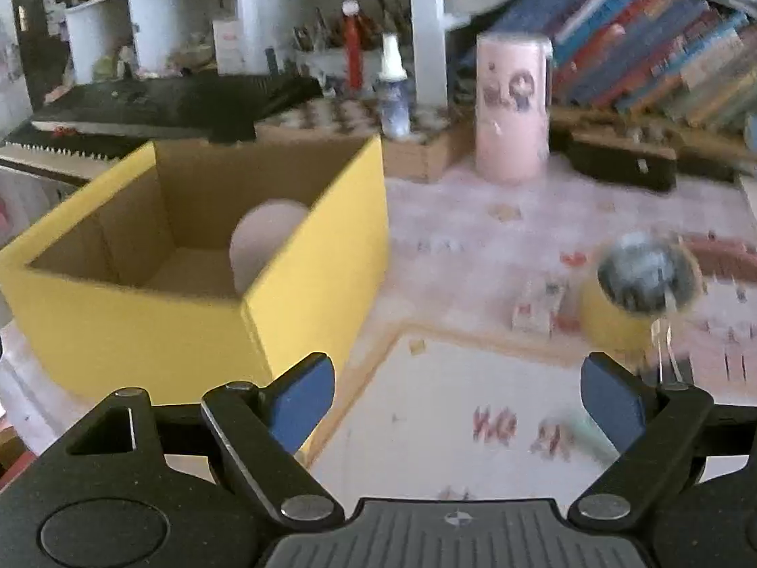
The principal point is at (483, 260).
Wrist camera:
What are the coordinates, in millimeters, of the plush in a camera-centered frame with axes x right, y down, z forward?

[-144, -2, 363]

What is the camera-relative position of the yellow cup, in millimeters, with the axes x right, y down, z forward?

[123, 35, 328]

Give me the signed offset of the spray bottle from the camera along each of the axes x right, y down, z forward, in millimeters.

[-71, -168, 571]

